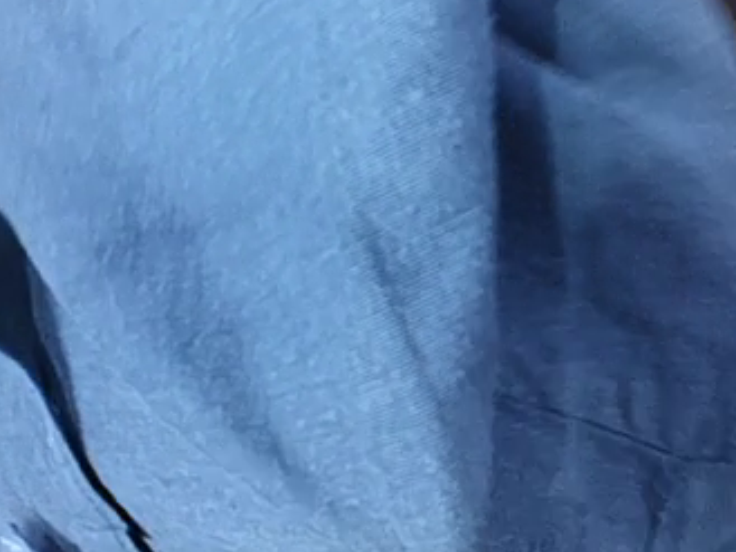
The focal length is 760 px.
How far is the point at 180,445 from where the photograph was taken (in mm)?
170

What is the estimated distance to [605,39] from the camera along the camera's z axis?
0.12 metres

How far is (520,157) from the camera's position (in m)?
0.13

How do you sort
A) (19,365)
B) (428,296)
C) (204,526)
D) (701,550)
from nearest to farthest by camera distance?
(701,550) < (428,296) < (204,526) < (19,365)

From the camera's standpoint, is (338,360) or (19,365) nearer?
(338,360)

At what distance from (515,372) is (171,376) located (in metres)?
0.08

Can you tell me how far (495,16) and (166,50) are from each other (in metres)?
0.08

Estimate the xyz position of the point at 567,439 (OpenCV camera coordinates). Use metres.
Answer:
(0.034, 0.028, 0.125)

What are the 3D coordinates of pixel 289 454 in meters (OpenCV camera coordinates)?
(-0.016, 0.037, 0.153)

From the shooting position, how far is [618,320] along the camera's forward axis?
0.403 feet

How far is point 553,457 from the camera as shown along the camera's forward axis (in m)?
0.12

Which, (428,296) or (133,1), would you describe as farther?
(133,1)

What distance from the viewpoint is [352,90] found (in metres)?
0.14

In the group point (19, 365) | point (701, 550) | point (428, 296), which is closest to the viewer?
point (701, 550)

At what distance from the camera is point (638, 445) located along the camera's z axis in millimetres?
121

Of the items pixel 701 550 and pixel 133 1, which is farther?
pixel 133 1

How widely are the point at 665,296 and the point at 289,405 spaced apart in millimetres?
76

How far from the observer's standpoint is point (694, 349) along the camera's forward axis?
0.12 meters

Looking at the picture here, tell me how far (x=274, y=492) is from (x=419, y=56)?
0.09m

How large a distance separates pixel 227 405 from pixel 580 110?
0.10 m

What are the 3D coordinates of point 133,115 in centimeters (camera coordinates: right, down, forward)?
(-5.7, -3.8, 17.6)

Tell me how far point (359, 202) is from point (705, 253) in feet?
0.21

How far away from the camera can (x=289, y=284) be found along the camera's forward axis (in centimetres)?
15.3
